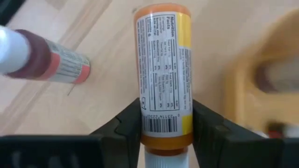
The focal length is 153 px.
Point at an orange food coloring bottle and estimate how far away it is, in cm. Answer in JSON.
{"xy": [163, 70], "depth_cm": 8.1}
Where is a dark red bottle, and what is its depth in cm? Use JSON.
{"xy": [44, 58], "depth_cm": 10.9}
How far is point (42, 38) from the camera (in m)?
0.114
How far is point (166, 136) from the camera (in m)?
0.081
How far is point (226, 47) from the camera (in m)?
0.171
